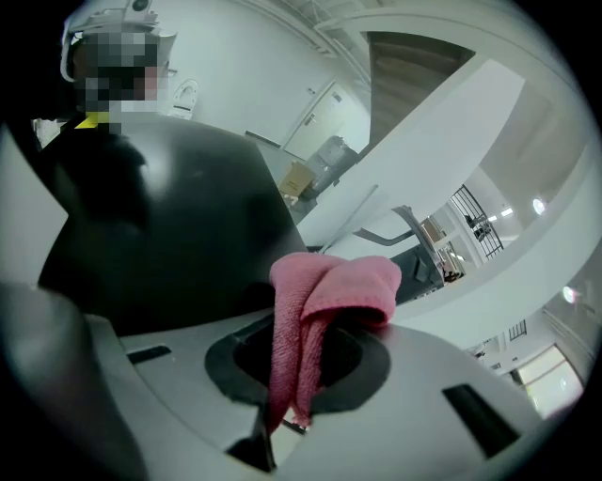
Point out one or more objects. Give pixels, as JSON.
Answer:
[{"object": "pink cloth", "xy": [332, 287]}]

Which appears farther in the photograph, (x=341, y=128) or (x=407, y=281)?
(x=341, y=128)

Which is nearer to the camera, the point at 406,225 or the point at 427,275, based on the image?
the point at 427,275

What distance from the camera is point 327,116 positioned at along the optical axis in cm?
271.3

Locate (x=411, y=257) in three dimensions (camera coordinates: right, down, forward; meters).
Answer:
(0.762, 0.141, 0.800)

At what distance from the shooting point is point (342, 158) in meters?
1.864

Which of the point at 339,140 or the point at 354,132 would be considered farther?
the point at 354,132

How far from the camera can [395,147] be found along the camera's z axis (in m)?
0.706

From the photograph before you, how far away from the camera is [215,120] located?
2086mm

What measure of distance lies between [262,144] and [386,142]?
2.928 meters

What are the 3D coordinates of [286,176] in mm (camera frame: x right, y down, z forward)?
(-157, -848, 1891)

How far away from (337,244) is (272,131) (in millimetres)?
2967

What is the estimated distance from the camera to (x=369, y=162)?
32.71 inches

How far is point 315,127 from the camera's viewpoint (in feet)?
9.572

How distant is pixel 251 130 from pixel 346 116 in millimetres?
2309

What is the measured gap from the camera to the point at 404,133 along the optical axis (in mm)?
641

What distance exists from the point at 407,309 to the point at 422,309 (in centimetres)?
11.0

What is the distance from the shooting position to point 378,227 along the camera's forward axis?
1024mm
